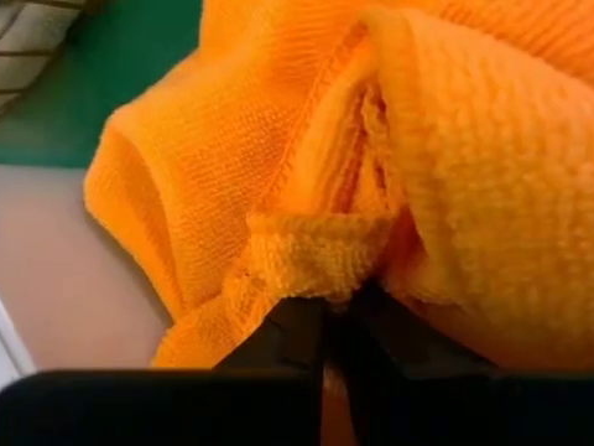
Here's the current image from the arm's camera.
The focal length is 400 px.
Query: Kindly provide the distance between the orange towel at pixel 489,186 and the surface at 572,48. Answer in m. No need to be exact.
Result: ~0.03 m
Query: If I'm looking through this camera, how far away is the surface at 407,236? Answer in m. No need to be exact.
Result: ~0.08 m
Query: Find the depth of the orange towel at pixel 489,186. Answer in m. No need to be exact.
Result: ~0.07 m
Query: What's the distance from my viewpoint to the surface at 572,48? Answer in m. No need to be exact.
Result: ~0.08 m
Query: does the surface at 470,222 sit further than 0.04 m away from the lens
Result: yes
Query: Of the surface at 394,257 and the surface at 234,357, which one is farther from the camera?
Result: the surface at 394,257
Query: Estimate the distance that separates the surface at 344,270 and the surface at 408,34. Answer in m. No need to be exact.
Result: ~0.05 m
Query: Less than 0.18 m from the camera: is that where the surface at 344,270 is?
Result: yes
